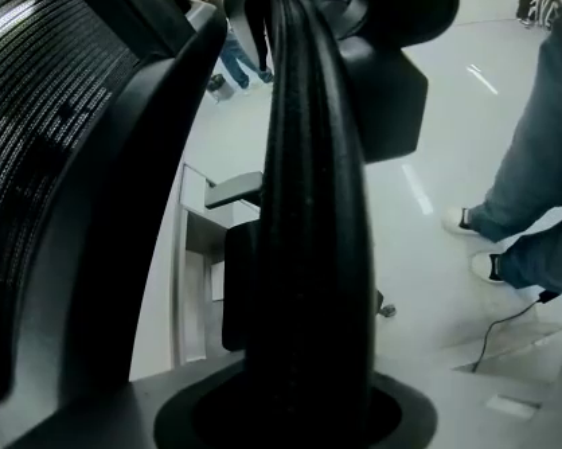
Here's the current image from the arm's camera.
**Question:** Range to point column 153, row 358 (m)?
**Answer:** Roughly 0.496 metres.

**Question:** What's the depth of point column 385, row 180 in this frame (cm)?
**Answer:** The camera is 110.4 centimetres from point column 385, row 180.

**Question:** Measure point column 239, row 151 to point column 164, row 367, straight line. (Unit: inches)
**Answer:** Roughly 69.9 inches in a straight line.

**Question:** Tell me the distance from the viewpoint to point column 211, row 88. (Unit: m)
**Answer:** 2.439 metres.

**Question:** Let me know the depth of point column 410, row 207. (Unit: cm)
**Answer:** Depth: 98.6 centimetres.

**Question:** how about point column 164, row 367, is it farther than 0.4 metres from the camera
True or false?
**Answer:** true

